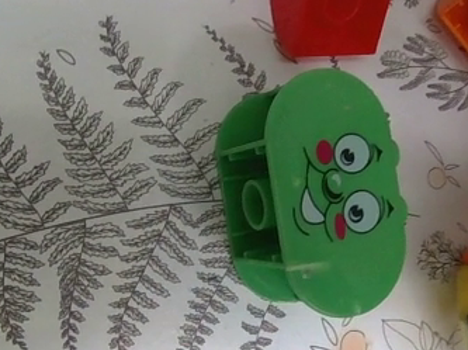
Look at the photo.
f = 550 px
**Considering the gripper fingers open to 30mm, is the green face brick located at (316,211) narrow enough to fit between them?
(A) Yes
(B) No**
B

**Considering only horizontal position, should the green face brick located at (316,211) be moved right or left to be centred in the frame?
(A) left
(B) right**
A

